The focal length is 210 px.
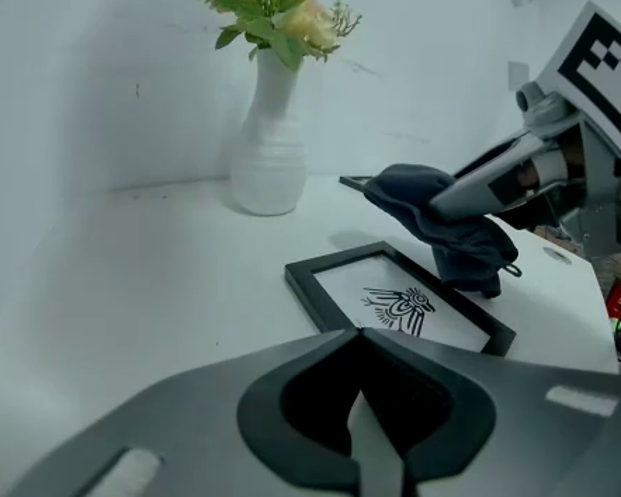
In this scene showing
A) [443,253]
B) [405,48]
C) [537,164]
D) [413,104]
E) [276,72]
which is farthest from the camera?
[413,104]

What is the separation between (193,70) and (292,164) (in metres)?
0.275

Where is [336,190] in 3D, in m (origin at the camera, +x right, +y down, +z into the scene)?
(0.051, -0.118, 0.417)

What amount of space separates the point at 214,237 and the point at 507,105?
1.852m

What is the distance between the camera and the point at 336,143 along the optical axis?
48.8 cm

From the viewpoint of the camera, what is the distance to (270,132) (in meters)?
0.225

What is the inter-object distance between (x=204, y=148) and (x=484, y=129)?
1.359 metres

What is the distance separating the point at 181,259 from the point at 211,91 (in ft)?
1.040

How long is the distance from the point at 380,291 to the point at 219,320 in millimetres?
117

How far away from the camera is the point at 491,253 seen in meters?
0.124

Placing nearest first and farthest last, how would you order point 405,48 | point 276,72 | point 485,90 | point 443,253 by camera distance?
point 443,253 < point 276,72 < point 405,48 < point 485,90

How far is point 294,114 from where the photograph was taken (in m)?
0.237

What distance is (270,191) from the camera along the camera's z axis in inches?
10.12

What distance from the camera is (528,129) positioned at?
0.305ft

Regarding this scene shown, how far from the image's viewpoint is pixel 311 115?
0.423 meters

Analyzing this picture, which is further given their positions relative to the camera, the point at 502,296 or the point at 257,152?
the point at 257,152

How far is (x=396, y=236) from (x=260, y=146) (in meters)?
0.201

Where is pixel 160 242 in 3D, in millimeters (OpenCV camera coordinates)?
(-155, -4, 205)

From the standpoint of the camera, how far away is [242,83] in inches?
12.95

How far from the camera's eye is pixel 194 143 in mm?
349

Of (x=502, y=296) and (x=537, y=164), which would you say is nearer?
(x=537, y=164)

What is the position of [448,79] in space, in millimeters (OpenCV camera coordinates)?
(498, -650, 547)

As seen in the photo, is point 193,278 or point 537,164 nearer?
point 537,164
